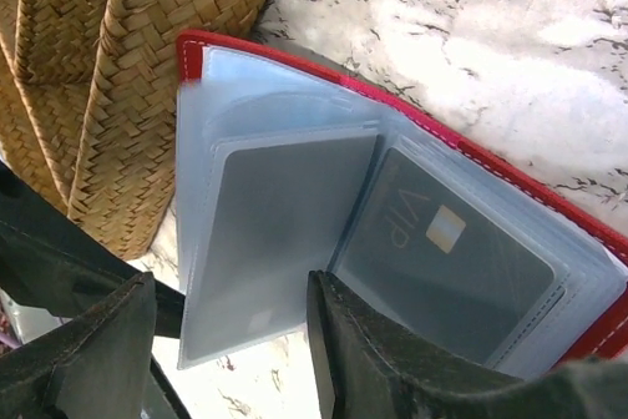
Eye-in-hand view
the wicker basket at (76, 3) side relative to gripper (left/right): left
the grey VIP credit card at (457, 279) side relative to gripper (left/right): right
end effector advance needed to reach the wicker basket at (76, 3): 6 inches
